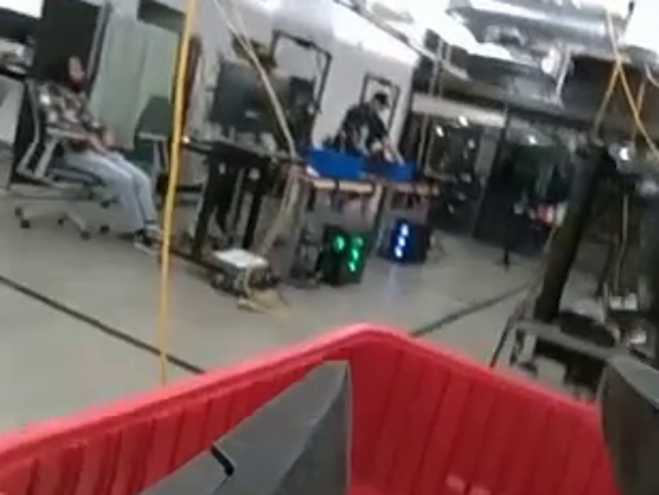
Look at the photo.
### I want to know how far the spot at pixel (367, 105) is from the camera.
6.27 meters

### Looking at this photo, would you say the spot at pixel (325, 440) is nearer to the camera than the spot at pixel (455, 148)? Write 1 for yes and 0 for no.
1

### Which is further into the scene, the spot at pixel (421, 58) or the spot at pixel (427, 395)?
The spot at pixel (421, 58)

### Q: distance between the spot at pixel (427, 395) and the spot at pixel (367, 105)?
5.67 meters

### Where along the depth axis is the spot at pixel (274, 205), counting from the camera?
5.71 meters

